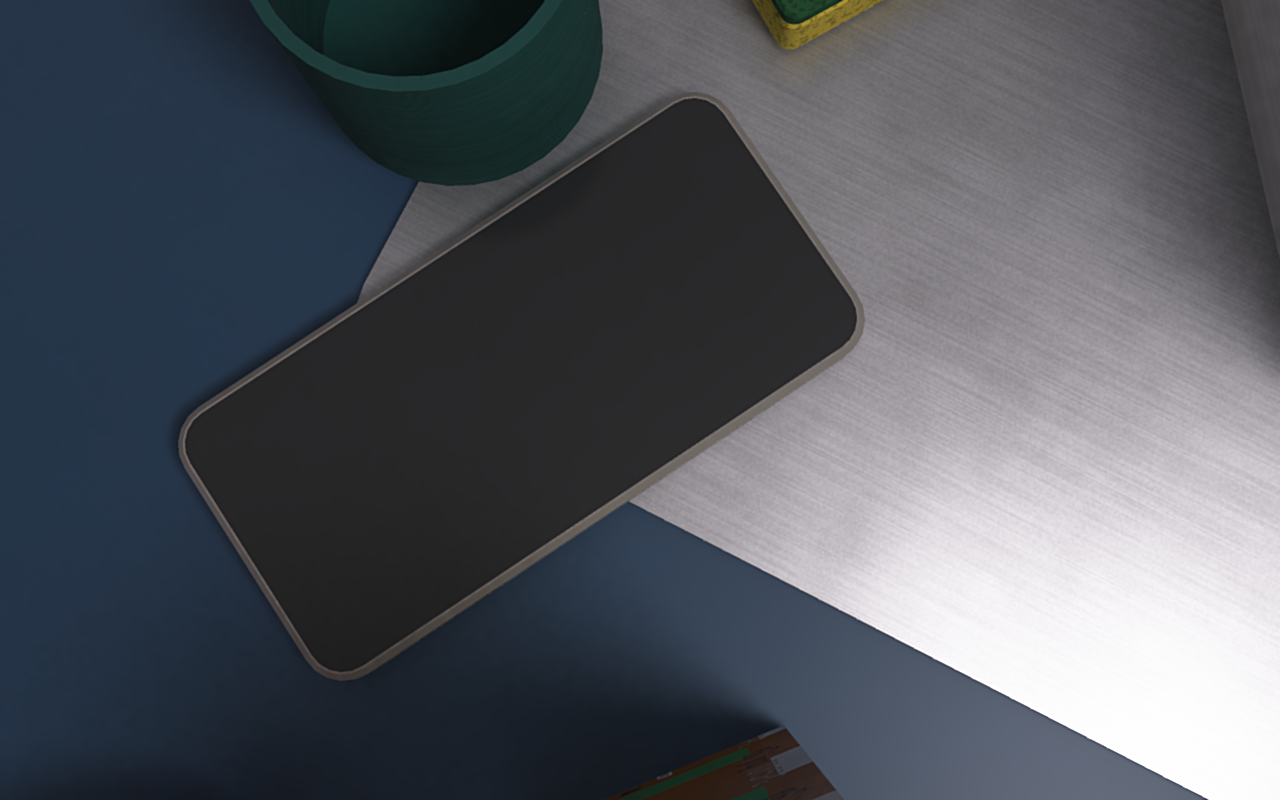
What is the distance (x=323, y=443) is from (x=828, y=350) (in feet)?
0.393

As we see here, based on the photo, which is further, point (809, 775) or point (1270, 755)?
point (1270, 755)

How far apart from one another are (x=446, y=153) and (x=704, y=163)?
0.204 feet

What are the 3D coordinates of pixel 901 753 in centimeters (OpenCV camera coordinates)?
(6.1, 8.2, 40.4)

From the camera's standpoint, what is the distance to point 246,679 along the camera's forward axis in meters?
0.410

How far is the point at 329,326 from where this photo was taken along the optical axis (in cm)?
40.8

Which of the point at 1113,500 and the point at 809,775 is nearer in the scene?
the point at 809,775

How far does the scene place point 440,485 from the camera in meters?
0.402

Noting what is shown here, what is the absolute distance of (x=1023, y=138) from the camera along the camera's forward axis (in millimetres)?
417

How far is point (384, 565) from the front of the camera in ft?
1.315

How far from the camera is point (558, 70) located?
14.69 inches

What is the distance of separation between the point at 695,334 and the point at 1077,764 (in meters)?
0.134

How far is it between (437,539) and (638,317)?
7.0cm

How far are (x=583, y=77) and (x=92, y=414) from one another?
0.143 m

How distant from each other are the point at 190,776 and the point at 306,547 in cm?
6.1

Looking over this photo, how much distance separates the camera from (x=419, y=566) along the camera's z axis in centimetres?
40.0

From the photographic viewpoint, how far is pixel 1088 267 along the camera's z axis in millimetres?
413

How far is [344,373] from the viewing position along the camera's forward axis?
0.406 metres

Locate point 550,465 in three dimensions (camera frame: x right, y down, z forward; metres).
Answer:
(-0.021, 0.015, 0.402)

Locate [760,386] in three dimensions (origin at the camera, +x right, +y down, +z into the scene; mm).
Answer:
(28, -3, 403)

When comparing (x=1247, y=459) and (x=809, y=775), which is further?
(x=1247, y=459)
